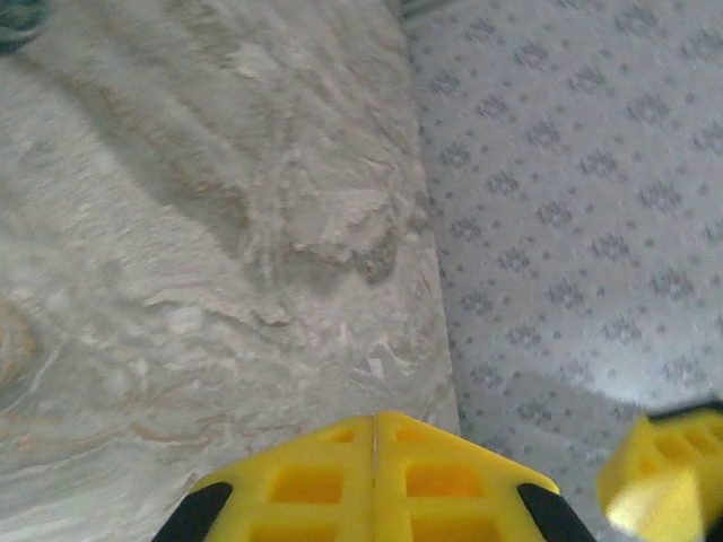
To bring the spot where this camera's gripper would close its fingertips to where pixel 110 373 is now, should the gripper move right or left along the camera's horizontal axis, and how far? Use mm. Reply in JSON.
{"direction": "left", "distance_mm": 125}

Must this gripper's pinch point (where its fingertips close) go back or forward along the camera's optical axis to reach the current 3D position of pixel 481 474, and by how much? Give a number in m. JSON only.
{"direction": "back", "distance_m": 0.027}

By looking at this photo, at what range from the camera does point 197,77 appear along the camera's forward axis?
282 millimetres

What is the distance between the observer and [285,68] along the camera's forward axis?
369 millimetres

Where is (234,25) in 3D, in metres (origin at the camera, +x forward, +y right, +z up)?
(0.319, -0.096, 0.179)

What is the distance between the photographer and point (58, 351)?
0.631 feet

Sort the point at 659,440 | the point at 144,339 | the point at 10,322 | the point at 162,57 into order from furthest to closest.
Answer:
the point at 162,57
the point at 144,339
the point at 10,322
the point at 659,440

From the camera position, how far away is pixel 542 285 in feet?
2.13

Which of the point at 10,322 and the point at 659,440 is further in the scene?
the point at 10,322

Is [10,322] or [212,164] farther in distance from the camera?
[212,164]

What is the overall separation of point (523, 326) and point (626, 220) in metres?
0.20

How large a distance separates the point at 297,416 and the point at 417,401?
0.23 meters

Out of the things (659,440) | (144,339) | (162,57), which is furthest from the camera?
(162,57)

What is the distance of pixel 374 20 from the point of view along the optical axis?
0.55 meters

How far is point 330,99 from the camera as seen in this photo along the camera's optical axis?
43.1 cm

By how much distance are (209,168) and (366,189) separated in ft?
0.72

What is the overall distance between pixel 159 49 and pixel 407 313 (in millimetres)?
369

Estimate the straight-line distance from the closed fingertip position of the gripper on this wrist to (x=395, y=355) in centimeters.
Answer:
40.1

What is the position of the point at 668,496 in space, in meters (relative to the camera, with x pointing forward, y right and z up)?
(0.144, 0.099, -0.074)

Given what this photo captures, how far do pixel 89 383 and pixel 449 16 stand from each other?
702 millimetres

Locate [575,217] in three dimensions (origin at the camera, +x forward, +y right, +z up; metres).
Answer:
(0.622, 0.294, 0.077)

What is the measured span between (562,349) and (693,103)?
0.36m

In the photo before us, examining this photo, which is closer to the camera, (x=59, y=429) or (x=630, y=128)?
(x=59, y=429)

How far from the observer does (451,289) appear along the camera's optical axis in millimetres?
710

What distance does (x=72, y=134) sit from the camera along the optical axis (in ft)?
0.69

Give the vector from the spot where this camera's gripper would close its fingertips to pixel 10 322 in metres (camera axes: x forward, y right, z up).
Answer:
(0.085, -0.146, 0.014)

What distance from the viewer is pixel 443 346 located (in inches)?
24.66
